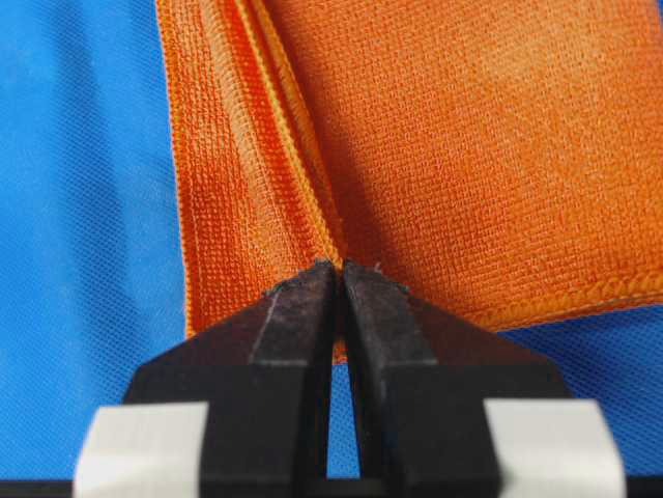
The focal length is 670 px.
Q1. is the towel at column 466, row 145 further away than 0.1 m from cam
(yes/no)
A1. Yes.

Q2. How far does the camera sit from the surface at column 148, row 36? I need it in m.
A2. About 0.215 m.

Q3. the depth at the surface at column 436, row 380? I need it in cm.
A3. Looks like 8.3 cm.

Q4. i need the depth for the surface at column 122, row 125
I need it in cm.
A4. Maybe 21.5 cm.

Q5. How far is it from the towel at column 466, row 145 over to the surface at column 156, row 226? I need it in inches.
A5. About 3.8 in.

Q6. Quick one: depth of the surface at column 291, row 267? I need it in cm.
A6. Roughly 17.7 cm from the viewpoint.

